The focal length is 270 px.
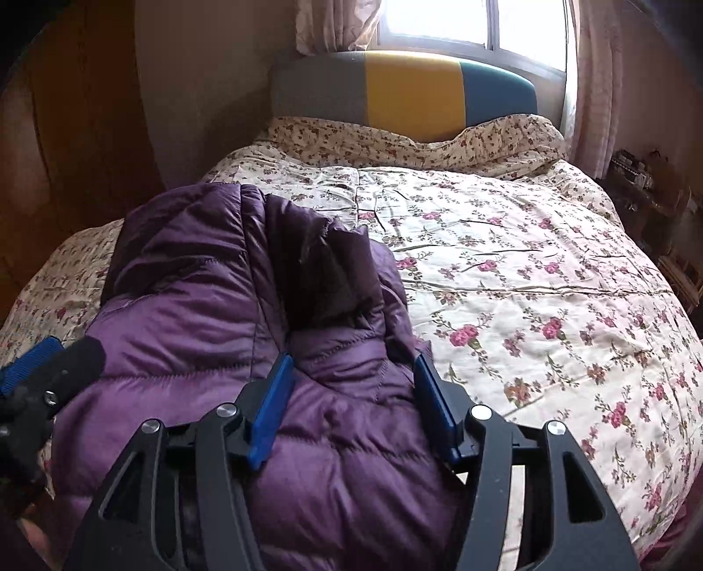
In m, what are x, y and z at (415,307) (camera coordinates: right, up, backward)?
(0.059, -0.012, -0.244)

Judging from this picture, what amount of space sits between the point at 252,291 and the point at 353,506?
11.5 cm

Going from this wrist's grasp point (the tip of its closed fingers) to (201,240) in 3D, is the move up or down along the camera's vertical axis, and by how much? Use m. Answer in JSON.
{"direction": "up", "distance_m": 0.070}

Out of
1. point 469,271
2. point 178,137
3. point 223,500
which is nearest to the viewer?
point 223,500

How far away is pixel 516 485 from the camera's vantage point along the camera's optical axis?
0.12m

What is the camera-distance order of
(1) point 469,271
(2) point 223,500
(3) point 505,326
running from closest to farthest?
(2) point 223,500 < (3) point 505,326 < (1) point 469,271

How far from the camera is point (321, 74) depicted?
766 mm

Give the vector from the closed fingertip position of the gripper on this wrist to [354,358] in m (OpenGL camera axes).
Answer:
(0.001, 0.006, 0.002)

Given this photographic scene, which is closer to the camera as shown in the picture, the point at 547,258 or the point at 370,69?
the point at 547,258

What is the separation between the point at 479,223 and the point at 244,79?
4.454 ft

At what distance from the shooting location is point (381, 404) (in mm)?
105

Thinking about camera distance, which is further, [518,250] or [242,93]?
[242,93]

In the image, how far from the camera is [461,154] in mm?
844

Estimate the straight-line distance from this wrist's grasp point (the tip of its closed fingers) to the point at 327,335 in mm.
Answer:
23

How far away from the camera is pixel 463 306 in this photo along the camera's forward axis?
24.4cm

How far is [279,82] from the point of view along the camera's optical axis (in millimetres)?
789

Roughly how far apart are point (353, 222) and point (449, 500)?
1.108 feet

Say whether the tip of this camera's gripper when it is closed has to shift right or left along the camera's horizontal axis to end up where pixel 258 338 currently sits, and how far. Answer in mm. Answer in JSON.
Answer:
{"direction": "left", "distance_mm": 48}

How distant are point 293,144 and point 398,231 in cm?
77.0

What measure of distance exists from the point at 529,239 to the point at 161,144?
73.76 inches

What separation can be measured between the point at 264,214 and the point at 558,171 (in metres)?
1.10

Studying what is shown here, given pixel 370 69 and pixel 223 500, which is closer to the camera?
pixel 223 500

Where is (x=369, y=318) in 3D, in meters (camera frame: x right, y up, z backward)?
(0.010, -0.013, -0.146)

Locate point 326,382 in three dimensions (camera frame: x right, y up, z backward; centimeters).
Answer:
(-1.1, -4.0, -11.8)

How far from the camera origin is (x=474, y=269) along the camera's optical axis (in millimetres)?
282

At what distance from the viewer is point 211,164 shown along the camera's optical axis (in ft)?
4.25

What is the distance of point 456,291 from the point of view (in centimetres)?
26.0
